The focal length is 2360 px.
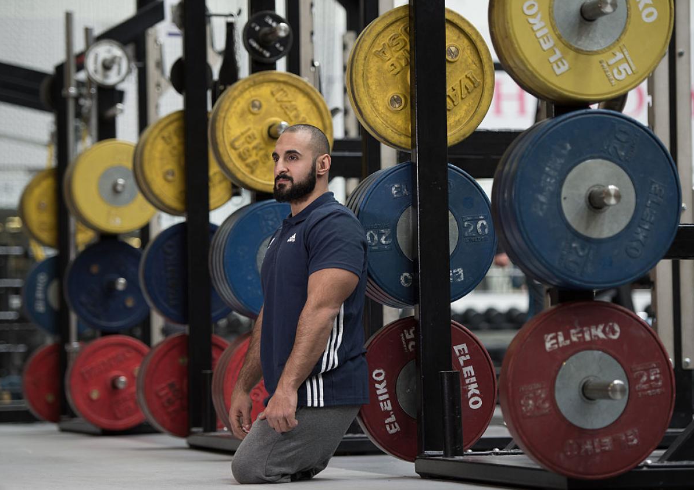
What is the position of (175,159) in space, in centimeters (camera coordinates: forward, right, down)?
(1148, -83, -41)

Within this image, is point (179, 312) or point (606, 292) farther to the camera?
point (606, 292)

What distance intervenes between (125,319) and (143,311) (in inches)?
6.5

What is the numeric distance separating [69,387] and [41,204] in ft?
9.40

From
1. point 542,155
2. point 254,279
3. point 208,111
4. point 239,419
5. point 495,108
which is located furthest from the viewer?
point 495,108

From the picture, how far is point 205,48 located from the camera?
36.2 feet

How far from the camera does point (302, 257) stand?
23.1 ft

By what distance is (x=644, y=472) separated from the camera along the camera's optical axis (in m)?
6.17

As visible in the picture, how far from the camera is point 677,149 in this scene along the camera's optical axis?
1070 centimetres

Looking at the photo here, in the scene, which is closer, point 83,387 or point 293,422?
point 293,422

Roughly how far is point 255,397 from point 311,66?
2.69 m

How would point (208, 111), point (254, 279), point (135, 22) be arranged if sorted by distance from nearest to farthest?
point (254, 279) → point (208, 111) → point (135, 22)

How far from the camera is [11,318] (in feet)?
63.0

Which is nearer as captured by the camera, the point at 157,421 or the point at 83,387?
the point at 157,421

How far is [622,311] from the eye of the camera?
20.4 feet

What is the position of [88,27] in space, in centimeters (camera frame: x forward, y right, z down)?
(1544, -169, -142)

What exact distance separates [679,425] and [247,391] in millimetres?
3575

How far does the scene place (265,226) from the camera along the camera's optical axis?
999 cm

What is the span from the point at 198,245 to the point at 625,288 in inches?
104

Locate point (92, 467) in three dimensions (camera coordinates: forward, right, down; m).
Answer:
(8.98, -0.97, 0.85)

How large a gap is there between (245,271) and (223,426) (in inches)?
46.2

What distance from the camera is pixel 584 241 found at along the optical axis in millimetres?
6191

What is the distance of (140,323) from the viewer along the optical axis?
14758 millimetres
